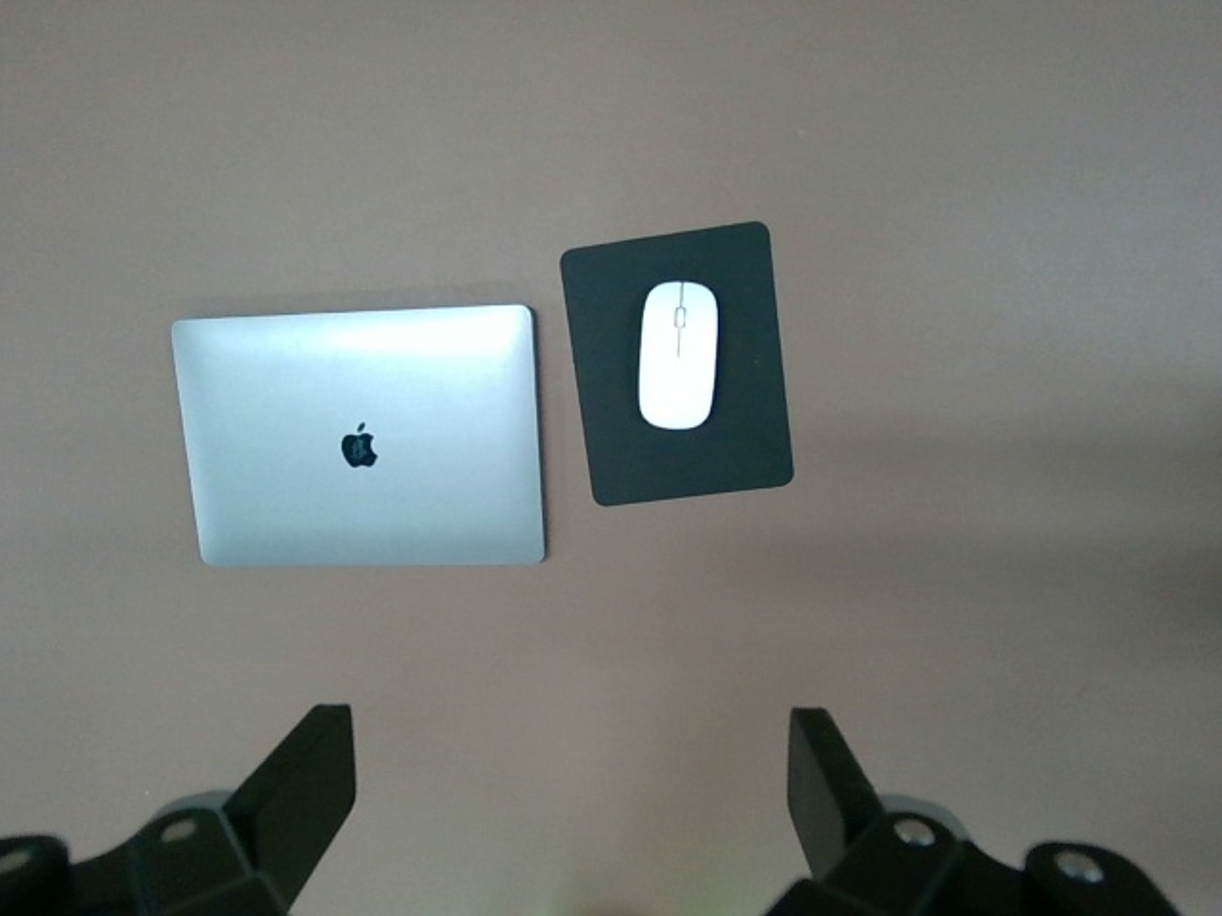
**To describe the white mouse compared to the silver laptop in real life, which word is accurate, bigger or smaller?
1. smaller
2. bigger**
1.

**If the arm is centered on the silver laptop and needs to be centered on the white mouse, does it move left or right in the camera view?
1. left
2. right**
2.

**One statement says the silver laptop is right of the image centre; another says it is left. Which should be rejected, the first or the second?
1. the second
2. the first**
2.

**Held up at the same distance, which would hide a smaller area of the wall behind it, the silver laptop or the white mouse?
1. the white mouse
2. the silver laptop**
1.

